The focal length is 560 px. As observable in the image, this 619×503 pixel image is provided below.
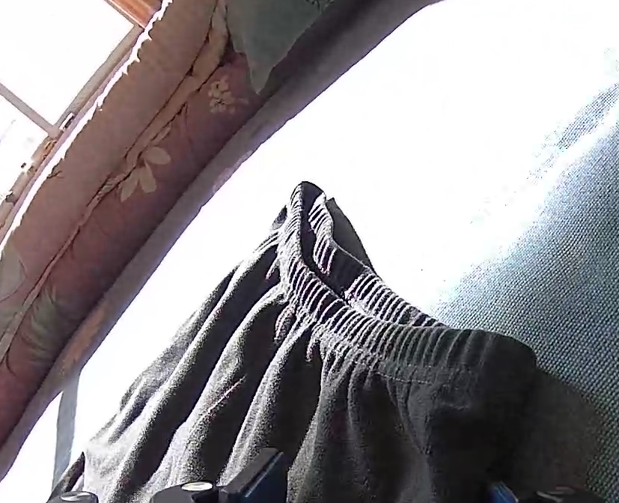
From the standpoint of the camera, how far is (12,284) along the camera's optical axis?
0.950 m

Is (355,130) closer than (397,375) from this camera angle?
No

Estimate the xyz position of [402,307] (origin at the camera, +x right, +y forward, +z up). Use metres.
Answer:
(0.032, 0.194, -0.019)

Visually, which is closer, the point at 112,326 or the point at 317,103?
the point at 317,103

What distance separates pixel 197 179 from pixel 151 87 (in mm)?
194

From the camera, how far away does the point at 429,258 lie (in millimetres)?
232

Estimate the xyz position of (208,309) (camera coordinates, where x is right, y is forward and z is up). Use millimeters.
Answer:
(-72, 394, -40)

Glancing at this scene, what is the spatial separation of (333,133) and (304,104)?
17.0 cm

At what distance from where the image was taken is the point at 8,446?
0.924 meters

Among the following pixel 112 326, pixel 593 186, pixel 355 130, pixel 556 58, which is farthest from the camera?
pixel 112 326

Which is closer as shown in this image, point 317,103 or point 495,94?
point 495,94

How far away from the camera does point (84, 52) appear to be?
92.85 inches

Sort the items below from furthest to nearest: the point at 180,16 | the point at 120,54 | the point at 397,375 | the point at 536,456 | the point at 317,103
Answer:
the point at 120,54, the point at 180,16, the point at 317,103, the point at 397,375, the point at 536,456

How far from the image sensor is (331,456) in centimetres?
16.1

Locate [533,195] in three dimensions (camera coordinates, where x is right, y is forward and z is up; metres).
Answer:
(0.085, 0.203, 0.023)

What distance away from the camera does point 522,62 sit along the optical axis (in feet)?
0.932

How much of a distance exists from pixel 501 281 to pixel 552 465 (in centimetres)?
7.7

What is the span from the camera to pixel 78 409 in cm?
59.1

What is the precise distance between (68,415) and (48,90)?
2.227m

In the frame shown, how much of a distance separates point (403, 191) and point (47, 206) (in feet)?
2.676

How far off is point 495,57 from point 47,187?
82.6 cm

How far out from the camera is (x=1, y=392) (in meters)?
0.997

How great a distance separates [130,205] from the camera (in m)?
0.915
